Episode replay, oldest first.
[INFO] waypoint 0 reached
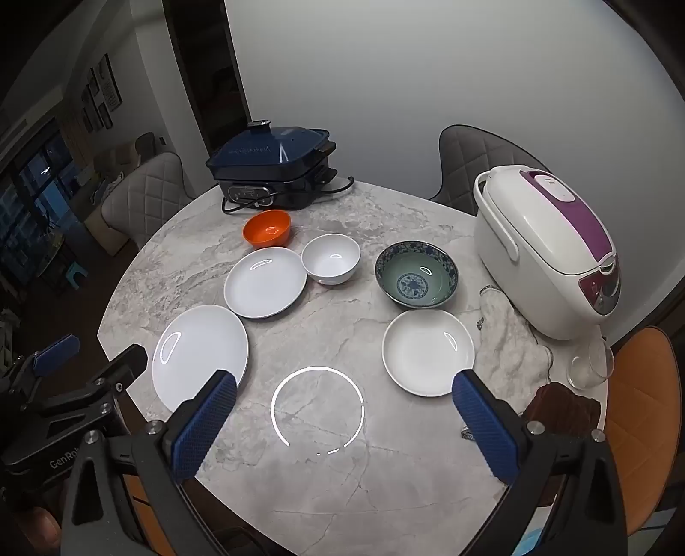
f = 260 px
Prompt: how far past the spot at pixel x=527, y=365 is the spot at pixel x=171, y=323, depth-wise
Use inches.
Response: The spot at pixel x=171, y=323 sits 4.2 inches further back.

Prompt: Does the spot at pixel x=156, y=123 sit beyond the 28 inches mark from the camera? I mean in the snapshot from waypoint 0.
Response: Yes

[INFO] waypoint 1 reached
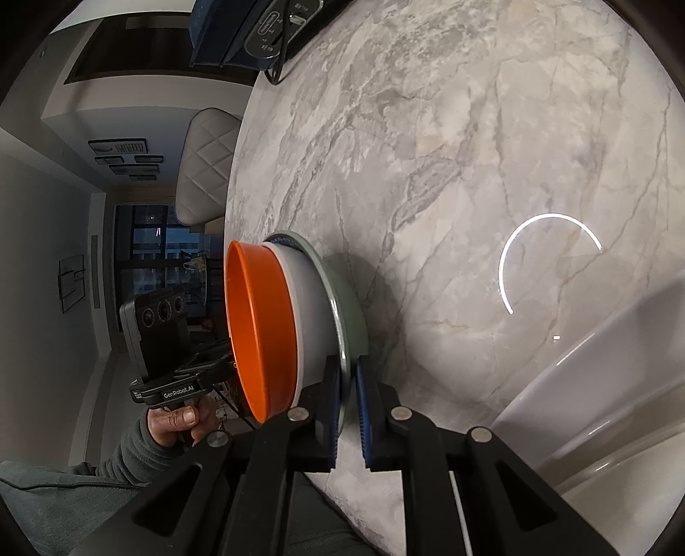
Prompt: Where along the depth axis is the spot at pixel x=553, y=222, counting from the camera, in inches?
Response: That's 3.0 inches.

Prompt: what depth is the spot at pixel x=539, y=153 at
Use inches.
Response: It's roughly 3.0 inches from the lens.

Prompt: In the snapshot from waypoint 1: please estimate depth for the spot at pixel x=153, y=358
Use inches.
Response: Looks like 7.8 inches.

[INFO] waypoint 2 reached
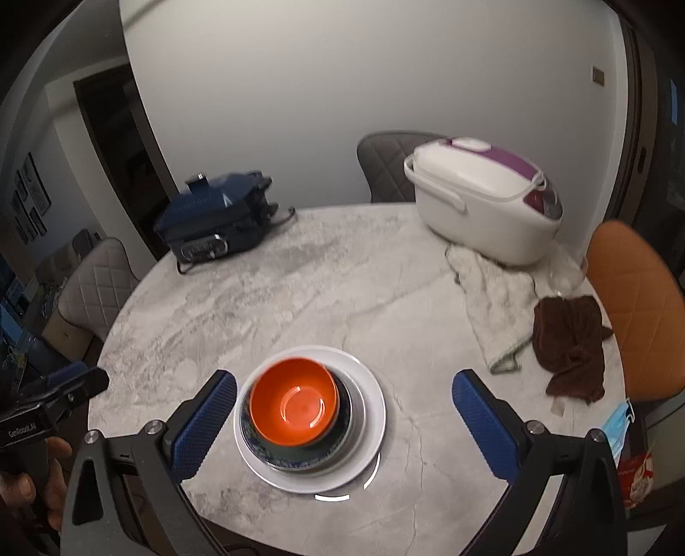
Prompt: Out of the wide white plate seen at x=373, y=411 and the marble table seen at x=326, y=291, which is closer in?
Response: That's the wide white plate.

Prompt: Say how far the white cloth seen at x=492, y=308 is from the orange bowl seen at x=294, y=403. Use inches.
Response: The distance is about 13.3 inches.

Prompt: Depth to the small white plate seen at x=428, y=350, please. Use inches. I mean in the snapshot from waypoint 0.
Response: Approximately 15.7 inches.

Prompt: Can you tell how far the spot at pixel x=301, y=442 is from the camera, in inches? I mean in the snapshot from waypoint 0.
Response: Close to 13.0 inches.

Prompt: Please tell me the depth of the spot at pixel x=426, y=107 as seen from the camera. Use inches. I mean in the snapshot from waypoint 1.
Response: 4.7 inches from the camera.

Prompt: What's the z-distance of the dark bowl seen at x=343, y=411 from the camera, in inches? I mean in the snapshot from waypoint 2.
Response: I'd say 10.8 inches.

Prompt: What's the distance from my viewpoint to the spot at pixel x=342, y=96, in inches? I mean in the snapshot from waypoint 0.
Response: Close to 33.2 inches.

